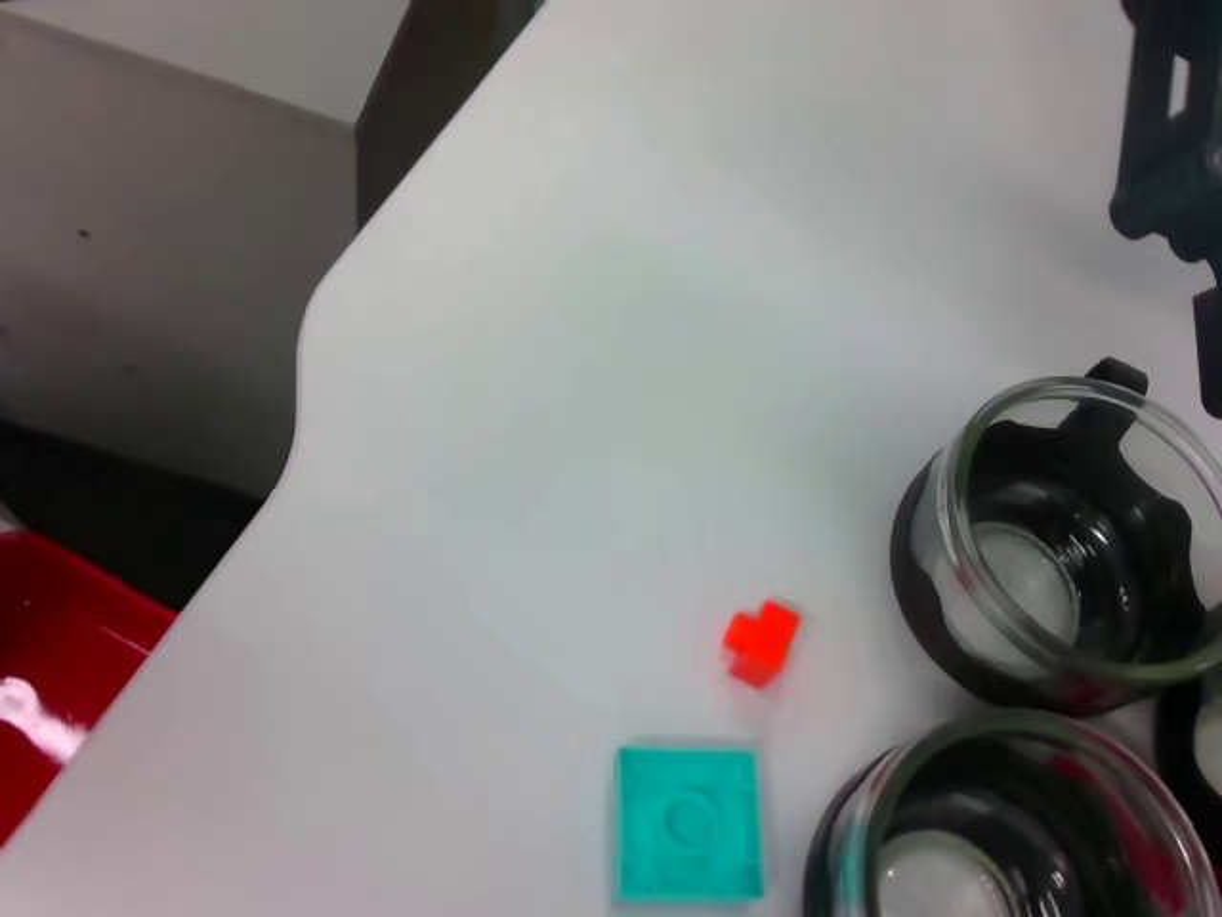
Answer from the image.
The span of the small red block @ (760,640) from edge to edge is 1.6 cm.
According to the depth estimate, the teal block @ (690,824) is 25.8 cm from the camera.
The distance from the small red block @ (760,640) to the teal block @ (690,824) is 4.5 cm.
